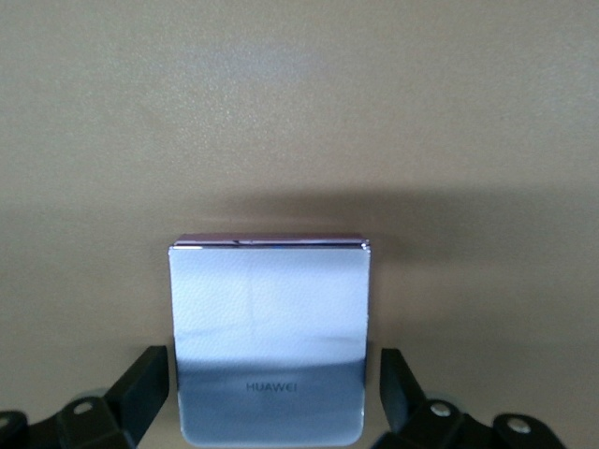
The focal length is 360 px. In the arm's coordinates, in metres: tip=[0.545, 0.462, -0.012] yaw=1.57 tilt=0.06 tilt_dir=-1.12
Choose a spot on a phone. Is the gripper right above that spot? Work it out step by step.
Phone: at (270, 337)
Where the gripper would land: (278, 357)
Error right in the picture: about 0.001 m
Error up in the picture: about 0.023 m
Picture right, in the arm's axes = (cos(yaw), sin(yaw)) = (cos(1.57), sin(1.57)) = (0.001, 1.000)
Picture up, in the arm's axes = (-sin(yaw), cos(yaw)) = (-1.000, 0.001)
Move = error right * picture right + error up * picture up = 0.001 * (0.001, 1.000) + 0.023 * (-1.000, 0.001) = (-0.023, 0.001) m
Target = tip + move = (0.545, 0.462) + (-0.023, 0.001) = (0.522, 0.463) m
Distance to move = sqrt((-0.023)^2 + 0.001^2) = 0.023 m
Lined up (within 0.02 m)? 0.023 >= 0.02, so no
